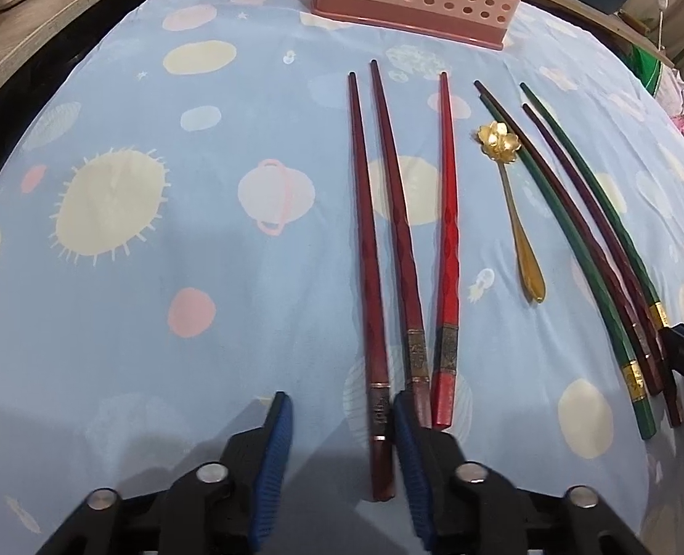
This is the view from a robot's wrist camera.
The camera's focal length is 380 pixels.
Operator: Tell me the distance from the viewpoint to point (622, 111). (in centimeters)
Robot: Around 28.8 cm.
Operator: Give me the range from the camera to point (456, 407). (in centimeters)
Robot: Roughly 12.8 cm.
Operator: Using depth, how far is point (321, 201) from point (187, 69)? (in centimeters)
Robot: Around 15.0 cm.
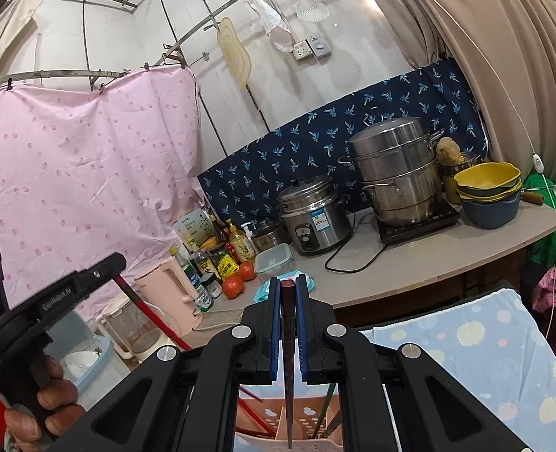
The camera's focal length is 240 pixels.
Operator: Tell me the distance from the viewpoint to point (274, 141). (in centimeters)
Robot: Around 107.3 cm.
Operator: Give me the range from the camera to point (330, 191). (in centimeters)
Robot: Roughly 87.7 cm.
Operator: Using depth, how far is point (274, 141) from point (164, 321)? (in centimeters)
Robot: Around 87.3 cm.
